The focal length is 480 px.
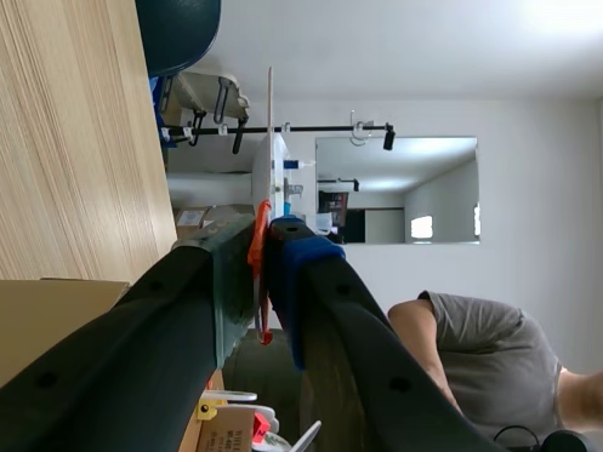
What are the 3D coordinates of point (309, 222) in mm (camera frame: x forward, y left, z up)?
(2582, -46, 21)

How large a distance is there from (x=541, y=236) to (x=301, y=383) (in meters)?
1.999

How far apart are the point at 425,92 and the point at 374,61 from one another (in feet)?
1.638

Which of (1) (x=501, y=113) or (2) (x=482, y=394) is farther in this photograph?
(1) (x=501, y=113)

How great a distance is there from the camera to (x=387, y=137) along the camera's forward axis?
1875 millimetres

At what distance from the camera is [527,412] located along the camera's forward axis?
3.104 ft

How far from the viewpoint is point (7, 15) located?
0.899ft

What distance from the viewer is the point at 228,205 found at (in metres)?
2.427

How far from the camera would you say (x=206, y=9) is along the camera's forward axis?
52.5 cm

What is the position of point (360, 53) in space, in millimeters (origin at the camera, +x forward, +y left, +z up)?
(2038, -258, 748)

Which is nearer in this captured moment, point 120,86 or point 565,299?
point 120,86

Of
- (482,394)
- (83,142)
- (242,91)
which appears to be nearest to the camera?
(83,142)

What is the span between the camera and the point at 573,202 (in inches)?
101.15

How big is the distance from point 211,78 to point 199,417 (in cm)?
162.2

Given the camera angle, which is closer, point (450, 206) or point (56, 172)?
point (56, 172)

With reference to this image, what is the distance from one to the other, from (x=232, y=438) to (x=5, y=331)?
612mm

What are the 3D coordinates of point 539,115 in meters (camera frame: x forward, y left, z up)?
(2.573, -1.313, 0.610)

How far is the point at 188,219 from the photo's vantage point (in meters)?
2.172

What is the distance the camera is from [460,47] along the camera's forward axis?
6.480 feet

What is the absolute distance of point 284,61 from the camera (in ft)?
6.898

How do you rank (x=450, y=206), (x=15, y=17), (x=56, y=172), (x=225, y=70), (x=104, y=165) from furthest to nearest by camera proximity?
(x=450, y=206) > (x=225, y=70) > (x=104, y=165) > (x=56, y=172) > (x=15, y=17)

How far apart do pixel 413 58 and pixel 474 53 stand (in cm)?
26.4
